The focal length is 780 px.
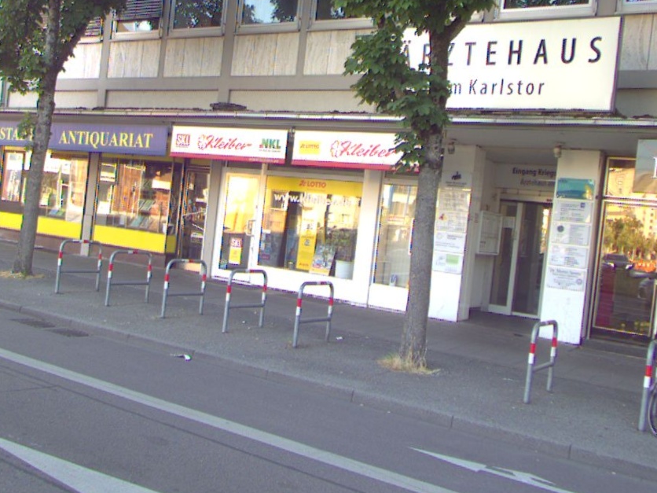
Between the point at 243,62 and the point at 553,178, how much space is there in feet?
21.0

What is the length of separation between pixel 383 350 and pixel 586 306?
13.7 feet

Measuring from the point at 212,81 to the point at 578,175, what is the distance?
7556 mm

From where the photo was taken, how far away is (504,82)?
1157 cm

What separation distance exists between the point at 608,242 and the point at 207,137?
23.3 ft

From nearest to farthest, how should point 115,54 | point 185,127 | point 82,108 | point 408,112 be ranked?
point 408,112
point 185,127
point 82,108
point 115,54

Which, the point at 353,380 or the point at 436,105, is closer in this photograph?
the point at 353,380

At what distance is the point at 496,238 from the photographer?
49.5ft

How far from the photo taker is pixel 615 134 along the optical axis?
10874 mm

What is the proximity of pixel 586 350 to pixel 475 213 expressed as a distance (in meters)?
2.79

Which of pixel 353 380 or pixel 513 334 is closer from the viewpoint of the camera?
pixel 353 380

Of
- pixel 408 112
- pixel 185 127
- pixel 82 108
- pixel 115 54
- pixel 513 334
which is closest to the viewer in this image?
pixel 408 112

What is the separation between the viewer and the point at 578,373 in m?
10.5

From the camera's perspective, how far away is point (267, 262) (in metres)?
17.1

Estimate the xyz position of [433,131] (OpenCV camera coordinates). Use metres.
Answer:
(1.18, -1.28, 9.16)

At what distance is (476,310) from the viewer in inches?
613

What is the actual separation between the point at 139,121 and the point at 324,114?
168 inches

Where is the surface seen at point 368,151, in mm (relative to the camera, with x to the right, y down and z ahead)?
(618, -1476, 12659)

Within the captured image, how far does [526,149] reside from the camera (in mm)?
13370

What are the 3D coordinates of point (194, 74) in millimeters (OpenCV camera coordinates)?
(-2885, -3574, 16398)

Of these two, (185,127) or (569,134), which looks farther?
(185,127)

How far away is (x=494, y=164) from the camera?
15542 millimetres

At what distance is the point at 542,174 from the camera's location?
49.6ft
